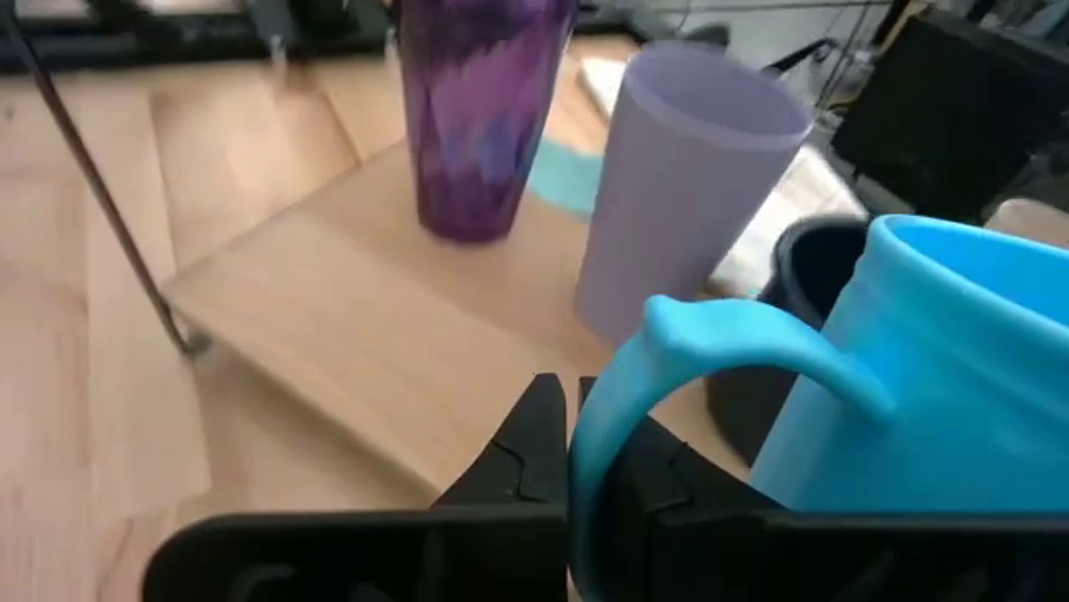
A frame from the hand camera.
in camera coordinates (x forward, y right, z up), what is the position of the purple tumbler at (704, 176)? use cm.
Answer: (20.3, 6.5, 4.8)
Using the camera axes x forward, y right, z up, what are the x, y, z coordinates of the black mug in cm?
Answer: (25.1, 13.4, 2.6)
